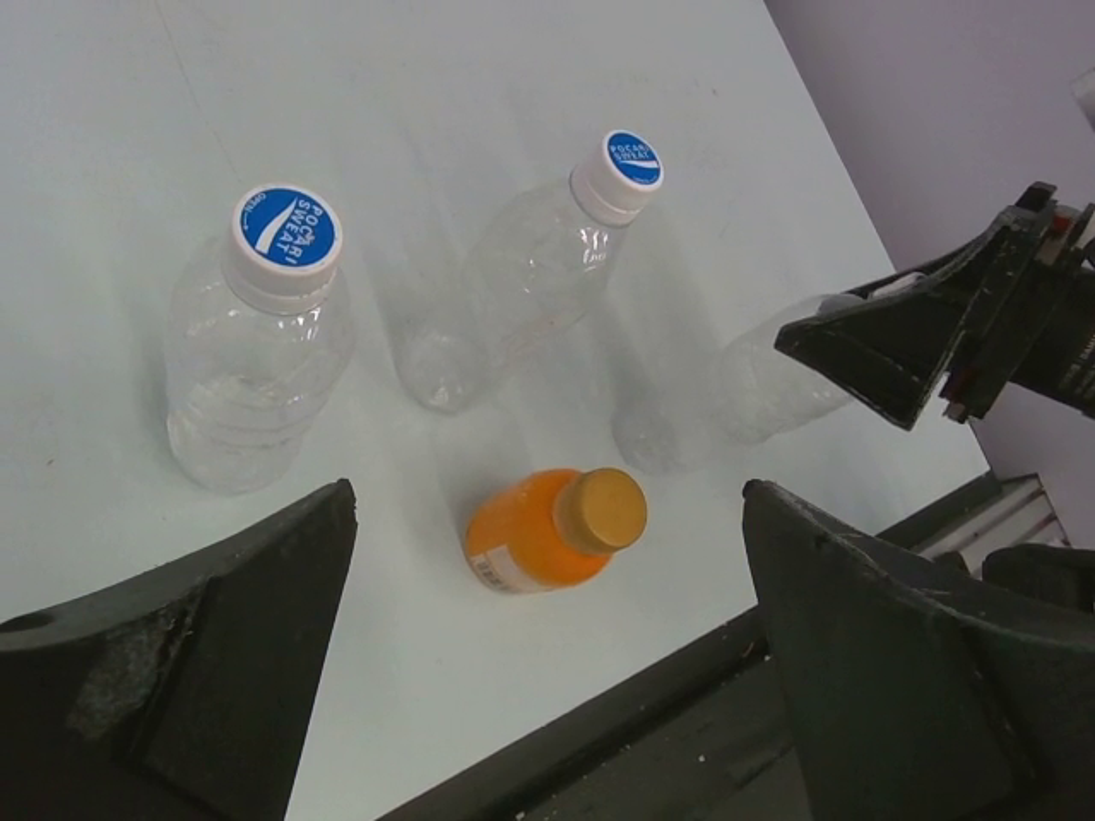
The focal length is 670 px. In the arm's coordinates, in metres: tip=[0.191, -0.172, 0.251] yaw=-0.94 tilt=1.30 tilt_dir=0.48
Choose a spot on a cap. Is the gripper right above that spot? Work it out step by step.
Cap: pixel (286, 231)
Spot straight below the gripper: (331, 606)
Offset right in the image ~ -0.061 m
Offset up in the image ~ 0.076 m
Image right, in the arm's axes = (cos(yaw), sin(yaw)) = (cos(-0.94), sin(-0.94)) = (0.590, -0.808)
Image up, in the arm's axes = (-sin(yaw), cos(yaw)) = (0.808, 0.590)
Move = offset right * image right + offset up * image up = -0.061 * (0.590, -0.808) + 0.076 * (0.808, 0.590) = (0.025, 0.094) m
Goal = tip + move = (0.191, -0.172) + (0.025, 0.094) = (0.216, -0.078) m
Distance to move = sqrt(0.025**2 + 0.094**2) = 0.097 m
Lined up (within 0.02 m)? 0.097 >= 0.02, so no
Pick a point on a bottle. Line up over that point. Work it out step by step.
Bottle: pixel (550, 531)
Spot straight below the gripper: (331, 606)
Offset right in the image ~ 0.083 m
Offset up in the image ~ 0.031 m
Image right, in the arm's axes = (cos(yaw), sin(yaw)) = (cos(-0.94), sin(-0.94)) = (0.590, -0.808)
Image up, in the arm's axes = (-sin(yaw), cos(yaw)) = (0.808, 0.590)
Move = offset right * image right + offset up * image up = 0.083 * (0.590, -0.808) + 0.031 * (0.808, 0.590) = (0.074, -0.049) m
Goal = tip + move = (0.191, -0.172) + (0.074, -0.049) = (0.265, -0.221) m
Distance to move = sqrt(0.074**2 + (-0.049)**2) = 0.089 m
Lined up before moving (within 0.02 m)? 0.089 >= 0.02, so no
